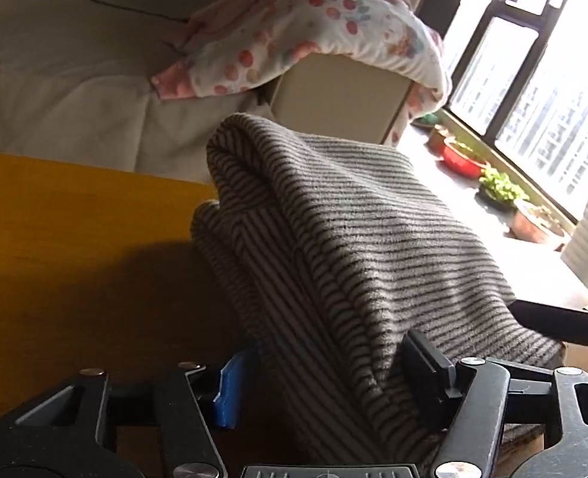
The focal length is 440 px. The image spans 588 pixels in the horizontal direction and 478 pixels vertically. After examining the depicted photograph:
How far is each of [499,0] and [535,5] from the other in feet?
1.335

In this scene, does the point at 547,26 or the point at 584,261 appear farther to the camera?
the point at 547,26

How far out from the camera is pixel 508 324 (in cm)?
17.5

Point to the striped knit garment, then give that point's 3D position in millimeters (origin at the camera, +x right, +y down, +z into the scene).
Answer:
[361,261], at (22, 7, 145)

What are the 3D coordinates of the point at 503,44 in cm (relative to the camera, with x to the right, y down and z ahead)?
(153.9, -146.4, 283.8)

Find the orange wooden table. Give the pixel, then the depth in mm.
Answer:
[28,273], 181 mm

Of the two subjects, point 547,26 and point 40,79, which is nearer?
point 40,79

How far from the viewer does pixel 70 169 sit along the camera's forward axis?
258 mm

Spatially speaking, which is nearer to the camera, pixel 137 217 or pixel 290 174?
pixel 290 174

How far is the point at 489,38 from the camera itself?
2973 millimetres

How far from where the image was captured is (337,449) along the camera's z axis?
12.8 centimetres

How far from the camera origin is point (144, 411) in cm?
9.2

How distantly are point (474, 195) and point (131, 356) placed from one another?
2.500 metres

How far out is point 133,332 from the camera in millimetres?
182

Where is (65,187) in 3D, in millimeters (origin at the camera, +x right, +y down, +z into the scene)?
(-138, -31, 242)

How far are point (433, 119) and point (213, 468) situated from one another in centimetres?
351.8

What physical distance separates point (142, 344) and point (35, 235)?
3.38 inches

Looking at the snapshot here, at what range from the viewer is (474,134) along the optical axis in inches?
117.30

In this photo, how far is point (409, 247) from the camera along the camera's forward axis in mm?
168
